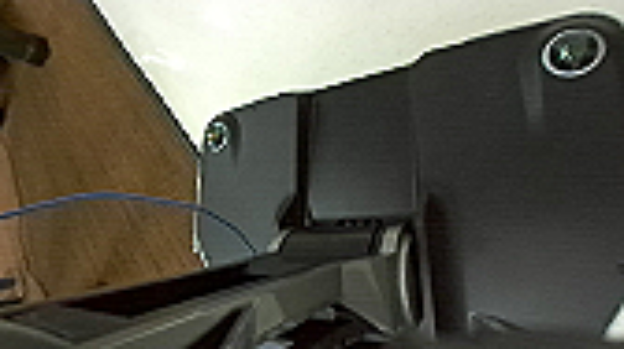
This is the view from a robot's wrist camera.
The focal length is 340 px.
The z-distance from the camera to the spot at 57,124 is 1.631 m.
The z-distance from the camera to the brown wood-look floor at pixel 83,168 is 1.447 m.
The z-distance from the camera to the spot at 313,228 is 0.406 m.
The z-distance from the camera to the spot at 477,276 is 0.379 m.
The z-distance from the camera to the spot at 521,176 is 0.384 m.
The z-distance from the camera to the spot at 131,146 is 1.235 m.
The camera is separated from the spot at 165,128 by 1.112 m.
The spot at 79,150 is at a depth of 1.475 m.
